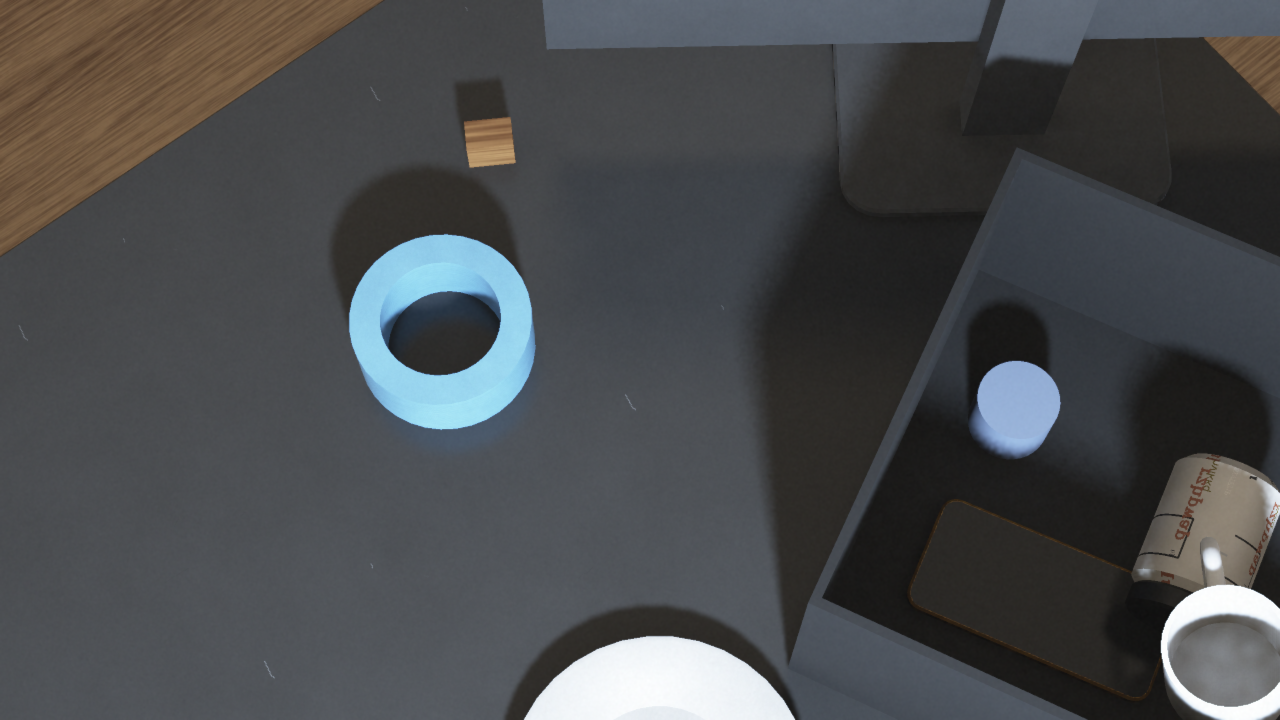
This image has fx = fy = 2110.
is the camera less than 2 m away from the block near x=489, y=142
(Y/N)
Y
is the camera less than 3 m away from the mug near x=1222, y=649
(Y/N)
Y
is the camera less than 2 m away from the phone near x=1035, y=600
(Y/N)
Y
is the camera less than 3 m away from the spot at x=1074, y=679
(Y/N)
Y
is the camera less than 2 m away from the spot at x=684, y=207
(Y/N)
Y
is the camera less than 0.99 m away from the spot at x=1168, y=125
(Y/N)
N
